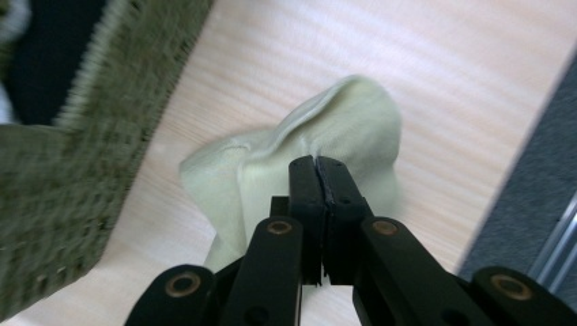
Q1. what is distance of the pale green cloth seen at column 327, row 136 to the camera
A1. 16.2 centimeters

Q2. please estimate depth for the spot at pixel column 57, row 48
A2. 16.5 centimeters

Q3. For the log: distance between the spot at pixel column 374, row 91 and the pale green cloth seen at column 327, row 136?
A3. 3.7 centimeters

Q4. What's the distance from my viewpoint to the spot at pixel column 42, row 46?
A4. 16.4 centimeters

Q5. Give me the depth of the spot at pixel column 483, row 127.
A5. 17.1 centimeters

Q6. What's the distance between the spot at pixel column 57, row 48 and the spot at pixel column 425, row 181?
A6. 22.4 centimeters

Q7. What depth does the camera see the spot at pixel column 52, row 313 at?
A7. 19.1 centimeters

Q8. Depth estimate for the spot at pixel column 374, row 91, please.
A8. 16.5 centimeters

